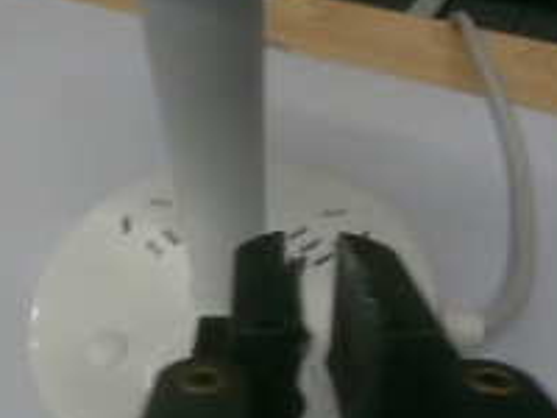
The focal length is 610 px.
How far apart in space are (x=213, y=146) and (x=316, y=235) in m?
0.07

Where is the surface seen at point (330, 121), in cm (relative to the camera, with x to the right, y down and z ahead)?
(2.3, -3.9, 27.6)

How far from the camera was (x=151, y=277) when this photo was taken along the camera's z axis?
0.17 m

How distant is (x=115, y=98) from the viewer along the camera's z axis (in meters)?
0.29

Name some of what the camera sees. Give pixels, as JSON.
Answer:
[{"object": "white cable", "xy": [522, 188]}]

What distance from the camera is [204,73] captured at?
0.11m

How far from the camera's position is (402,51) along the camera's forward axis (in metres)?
0.35

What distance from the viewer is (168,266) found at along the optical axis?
6.96 inches

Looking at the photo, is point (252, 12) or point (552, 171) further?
point (552, 171)

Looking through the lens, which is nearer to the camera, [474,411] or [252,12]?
[474,411]

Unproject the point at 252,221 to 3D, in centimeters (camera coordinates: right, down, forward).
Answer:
(-0.7, 0.3, 14.6)

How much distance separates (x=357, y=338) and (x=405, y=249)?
0.10m

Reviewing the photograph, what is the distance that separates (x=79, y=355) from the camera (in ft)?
0.51

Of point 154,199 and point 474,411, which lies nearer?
point 474,411

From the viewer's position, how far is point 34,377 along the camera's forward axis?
15.1cm

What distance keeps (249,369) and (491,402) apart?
1.13 inches

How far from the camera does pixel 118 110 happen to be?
11.12 inches

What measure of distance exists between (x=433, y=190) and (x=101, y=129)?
146 mm
